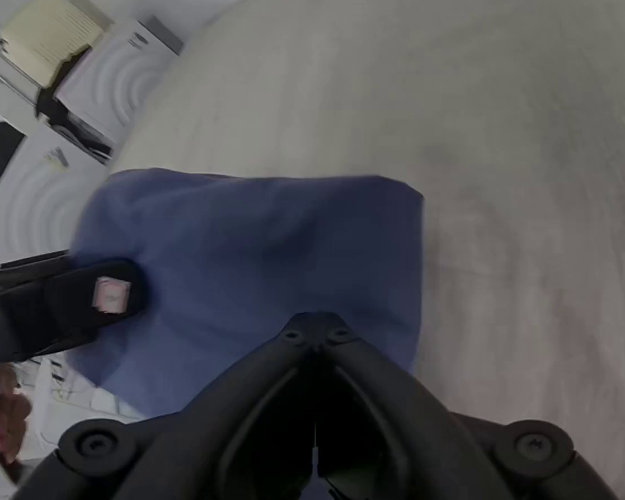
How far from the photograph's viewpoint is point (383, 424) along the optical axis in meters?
0.064

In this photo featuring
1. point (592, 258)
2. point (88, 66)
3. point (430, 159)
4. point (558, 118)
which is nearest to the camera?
point (592, 258)

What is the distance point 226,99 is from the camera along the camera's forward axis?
444 millimetres

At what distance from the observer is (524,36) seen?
0.508 ft

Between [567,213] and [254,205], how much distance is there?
5.95 inches

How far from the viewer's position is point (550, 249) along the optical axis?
124mm

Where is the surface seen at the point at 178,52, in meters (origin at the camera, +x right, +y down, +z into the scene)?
(-0.721, -1.002, 1.342)

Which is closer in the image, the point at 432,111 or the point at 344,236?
the point at 344,236

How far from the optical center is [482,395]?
124 mm

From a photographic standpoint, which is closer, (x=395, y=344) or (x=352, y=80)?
(x=395, y=344)

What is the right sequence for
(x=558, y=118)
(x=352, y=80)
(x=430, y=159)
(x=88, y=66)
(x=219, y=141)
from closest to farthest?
(x=558, y=118) → (x=430, y=159) → (x=352, y=80) → (x=219, y=141) → (x=88, y=66)

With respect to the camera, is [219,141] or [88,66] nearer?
[219,141]

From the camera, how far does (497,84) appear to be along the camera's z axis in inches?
6.40

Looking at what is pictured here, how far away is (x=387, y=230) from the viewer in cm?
13.3

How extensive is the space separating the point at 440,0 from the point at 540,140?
19.5 centimetres

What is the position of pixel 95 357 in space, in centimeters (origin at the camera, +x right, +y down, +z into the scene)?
(-14.0, 7.8, 17.3)

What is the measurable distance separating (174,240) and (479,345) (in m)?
0.158

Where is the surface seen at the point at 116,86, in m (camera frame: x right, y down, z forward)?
(-0.817, -0.626, 1.017)

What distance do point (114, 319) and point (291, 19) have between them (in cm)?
50.9

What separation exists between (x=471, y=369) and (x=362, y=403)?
88 millimetres

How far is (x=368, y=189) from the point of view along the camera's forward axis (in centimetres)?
13.0

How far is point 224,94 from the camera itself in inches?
18.17

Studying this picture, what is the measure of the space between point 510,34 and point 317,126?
0.589 feet
